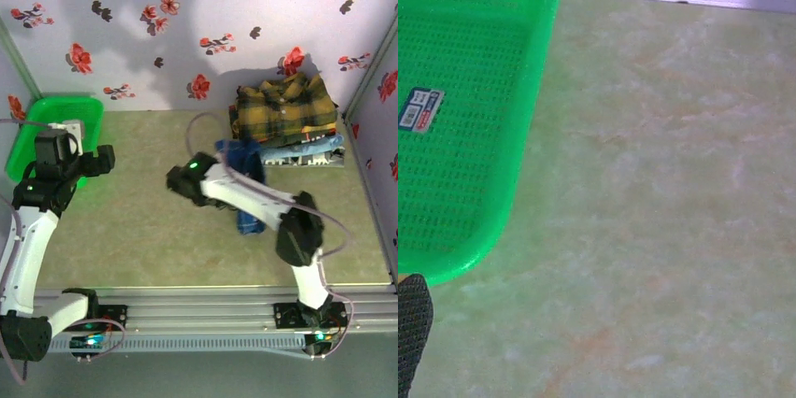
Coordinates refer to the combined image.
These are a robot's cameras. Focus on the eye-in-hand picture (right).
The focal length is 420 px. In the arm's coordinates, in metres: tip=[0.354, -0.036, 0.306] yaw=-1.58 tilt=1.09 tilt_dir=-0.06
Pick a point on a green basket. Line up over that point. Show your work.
Green basket: at (535, 86)
Spot straight below the gripper: (598, 371)
Error right in the picture ≈ -0.069 m
Error up in the picture ≈ 0.209 m
Picture right, in the arm's axes = (cos(yaw), sin(yaw)) = (cos(-1.58), sin(-1.58)) = (-0.009, -1.000)
Picture up, in the arm's axes = (-sin(yaw), cos(yaw)) = (1.000, -0.009)
Move = error right × picture right + error up × picture up = -0.069 × (-0.009, -1.000) + 0.209 × (1.000, -0.009) = (0.210, 0.067) m
Target = tip + move = (0.354, -0.036) + (0.210, 0.067) = (0.564, 0.031) m
Length of the move = √(0.210² + 0.067²) = 0.220 m
Lined up before the move (within 0.02 m)? 0.220 ≥ 0.02, so no
